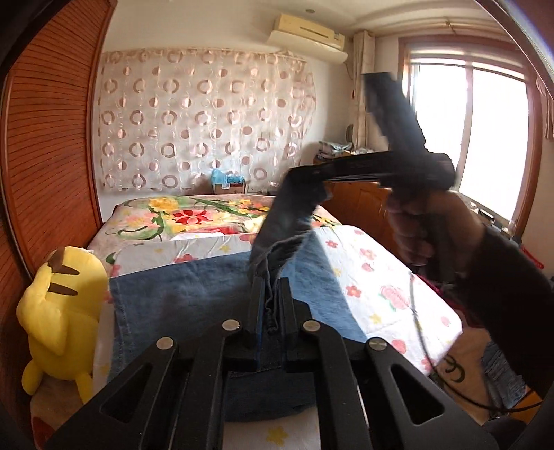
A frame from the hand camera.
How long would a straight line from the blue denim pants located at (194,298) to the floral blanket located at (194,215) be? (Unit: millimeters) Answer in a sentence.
The real-world distance between the blue denim pants located at (194,298) and the floral blanket located at (194,215) is approximately 996 millimeters.
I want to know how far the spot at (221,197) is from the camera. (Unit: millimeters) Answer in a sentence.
The spot at (221,197) sits 1473 millimeters from the camera.
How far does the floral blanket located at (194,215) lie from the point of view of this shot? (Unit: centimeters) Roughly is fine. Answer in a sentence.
The distance between the lens and the floral blanket located at (194,215) is 120 centimeters.
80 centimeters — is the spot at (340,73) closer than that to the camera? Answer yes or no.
no
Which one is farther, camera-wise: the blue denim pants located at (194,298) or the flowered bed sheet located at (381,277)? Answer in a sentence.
Of the two, the blue denim pants located at (194,298) and the flowered bed sheet located at (381,277), the farther is the flowered bed sheet.
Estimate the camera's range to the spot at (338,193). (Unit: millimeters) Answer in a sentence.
In camera coordinates, the spot at (338,193) has a depth of 2037 millimeters.
